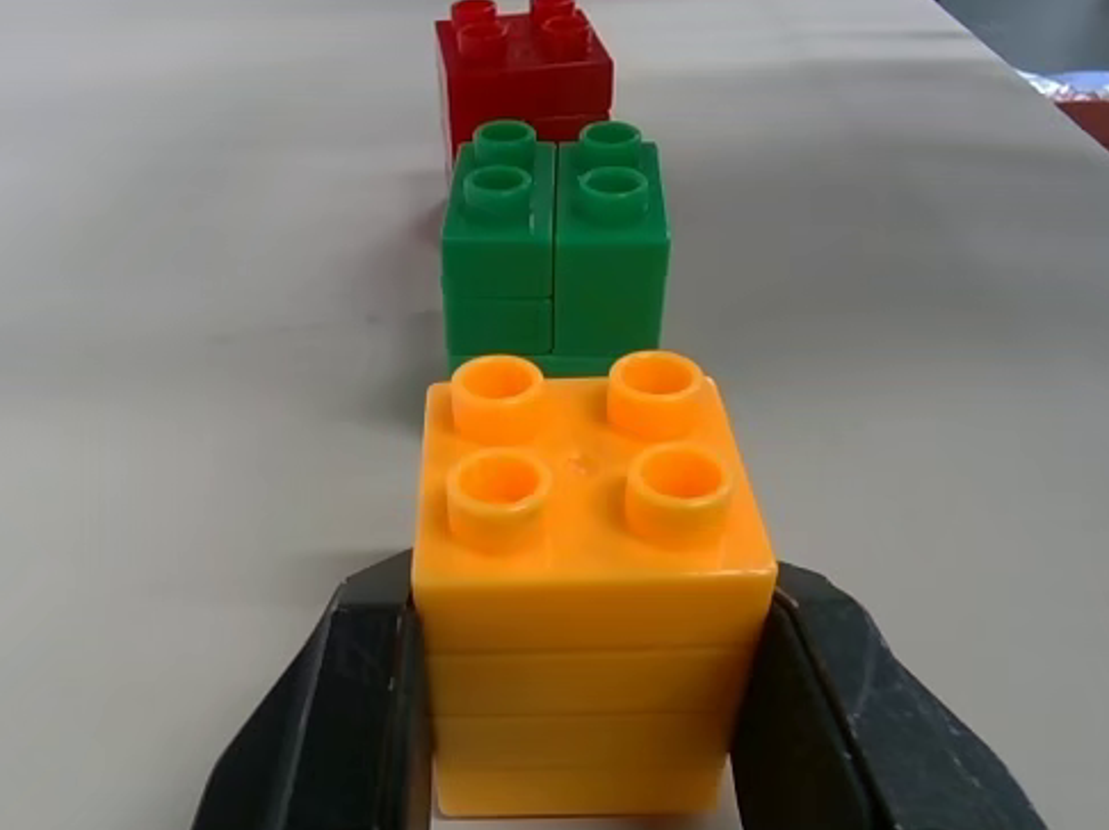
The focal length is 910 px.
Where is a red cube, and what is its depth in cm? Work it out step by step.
Location: (523, 64)
Edge pixels: (443, 78), (609, 59)
Apparent span = √((609 − 443)² + (78 − 59)²) = 167 px
Physical span ≈ 3.0 cm
Depth = focal length × physical span / apparent span = 910 × 3.0 / 167 = 16.3 cm
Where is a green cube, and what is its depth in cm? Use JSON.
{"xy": [553, 249], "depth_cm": 11.0}
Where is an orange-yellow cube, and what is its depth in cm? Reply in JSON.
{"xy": [587, 555], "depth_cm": 7.9}
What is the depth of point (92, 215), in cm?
19.6
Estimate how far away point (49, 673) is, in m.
0.11
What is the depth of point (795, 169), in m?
0.20
